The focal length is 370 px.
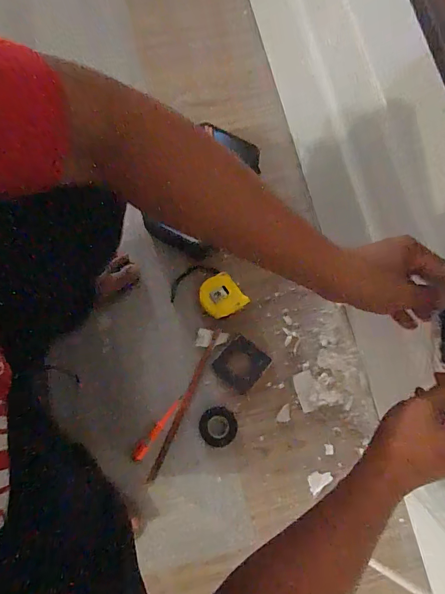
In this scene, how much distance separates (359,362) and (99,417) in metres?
0.49

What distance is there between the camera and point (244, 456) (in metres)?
0.66

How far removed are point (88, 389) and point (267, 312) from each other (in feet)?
1.19

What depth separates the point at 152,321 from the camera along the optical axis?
0.70 meters

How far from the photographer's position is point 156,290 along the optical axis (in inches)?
27.61

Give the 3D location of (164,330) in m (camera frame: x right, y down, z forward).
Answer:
(-0.110, 0.063, 0.705)

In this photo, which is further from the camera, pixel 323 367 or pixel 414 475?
pixel 323 367

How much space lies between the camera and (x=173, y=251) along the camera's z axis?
2.254ft

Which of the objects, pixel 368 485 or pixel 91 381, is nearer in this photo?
pixel 368 485

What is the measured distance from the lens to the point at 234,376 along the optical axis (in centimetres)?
68.9

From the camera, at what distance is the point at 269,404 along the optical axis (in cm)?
67.7

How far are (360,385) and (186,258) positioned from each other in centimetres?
40.0

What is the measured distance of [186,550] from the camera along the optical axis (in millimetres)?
632

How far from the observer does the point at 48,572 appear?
366mm

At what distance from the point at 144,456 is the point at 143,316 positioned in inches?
9.84

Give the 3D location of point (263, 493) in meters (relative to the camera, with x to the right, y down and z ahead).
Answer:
(0.073, 0.346, 0.651)

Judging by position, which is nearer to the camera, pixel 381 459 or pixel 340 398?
pixel 381 459

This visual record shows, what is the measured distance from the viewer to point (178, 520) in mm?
642

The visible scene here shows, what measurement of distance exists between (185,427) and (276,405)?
171 millimetres

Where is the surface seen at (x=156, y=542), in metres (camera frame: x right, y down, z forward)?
(-0.113, 0.421, 0.632)

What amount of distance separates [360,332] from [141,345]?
414 mm
